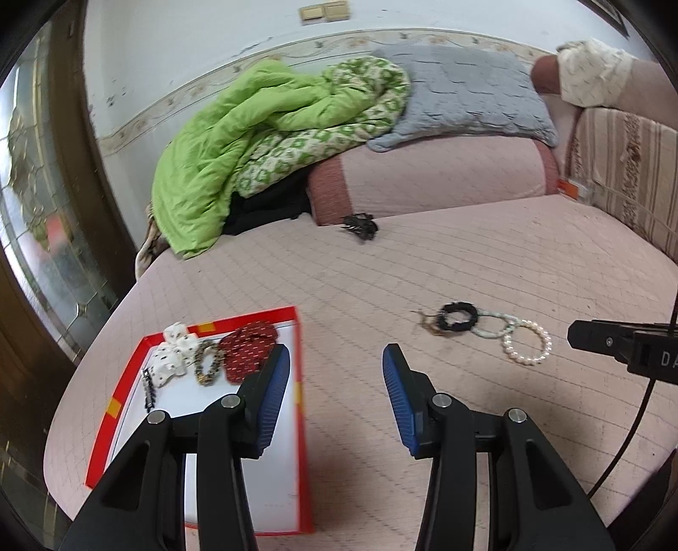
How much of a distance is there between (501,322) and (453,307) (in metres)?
0.067

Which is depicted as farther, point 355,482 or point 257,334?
point 257,334

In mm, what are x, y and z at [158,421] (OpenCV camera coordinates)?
(-58, 45, 61)

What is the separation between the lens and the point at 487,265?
375mm

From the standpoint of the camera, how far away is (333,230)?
59.9cm

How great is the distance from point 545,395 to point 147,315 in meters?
0.657

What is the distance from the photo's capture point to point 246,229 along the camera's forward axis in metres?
0.654

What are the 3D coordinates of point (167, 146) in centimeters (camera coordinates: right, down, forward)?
(-56.7, -45.7, 64.5)

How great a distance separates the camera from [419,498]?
5.57 inches

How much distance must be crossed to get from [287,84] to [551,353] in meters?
0.823

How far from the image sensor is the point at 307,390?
256 mm

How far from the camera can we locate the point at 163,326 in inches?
15.62

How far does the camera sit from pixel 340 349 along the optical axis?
0.299m

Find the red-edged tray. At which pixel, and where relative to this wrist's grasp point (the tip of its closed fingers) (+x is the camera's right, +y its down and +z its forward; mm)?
(299,407), offset (-33, 73, 78)

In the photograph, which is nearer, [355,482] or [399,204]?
[355,482]

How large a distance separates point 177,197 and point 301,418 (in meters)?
0.650

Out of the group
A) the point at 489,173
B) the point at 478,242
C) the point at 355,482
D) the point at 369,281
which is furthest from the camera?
the point at 489,173

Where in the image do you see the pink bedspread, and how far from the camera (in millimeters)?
(424, 263), 413 millimeters

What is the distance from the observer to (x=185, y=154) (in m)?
0.592
